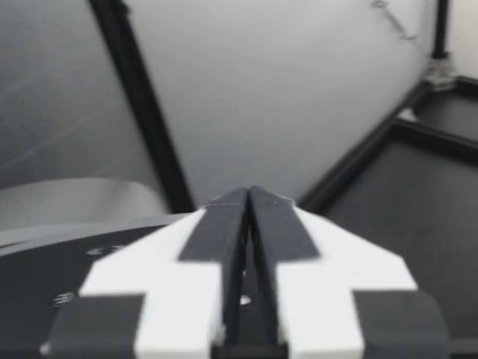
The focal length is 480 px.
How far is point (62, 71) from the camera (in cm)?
35.5
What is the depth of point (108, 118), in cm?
39.9
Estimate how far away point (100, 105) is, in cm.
38.9
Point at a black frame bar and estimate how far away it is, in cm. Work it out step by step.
Location: (138, 105)
Endpoints: (130, 109), (156, 99)
Apparent size = √((156 - 130)² + (109 - 99)²) = 28 px
Real size ≈ 2.4 cm
Distance = focal length × real size / apparent size = 480 × 2.4 / 28 = 41.1 cm
